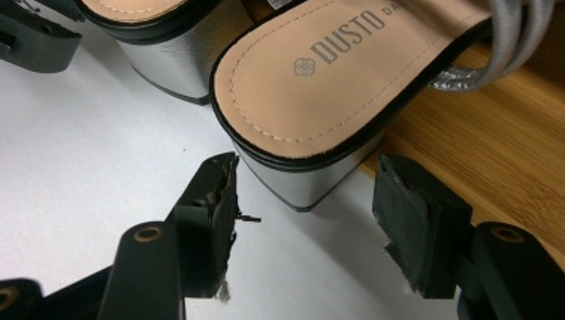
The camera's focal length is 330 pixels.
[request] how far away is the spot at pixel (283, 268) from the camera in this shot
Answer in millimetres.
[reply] 142 mm.
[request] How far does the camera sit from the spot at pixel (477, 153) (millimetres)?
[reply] 141 mm.
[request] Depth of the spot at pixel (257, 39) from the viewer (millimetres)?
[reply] 104 mm.
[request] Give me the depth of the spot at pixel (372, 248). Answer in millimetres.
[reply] 140 mm.
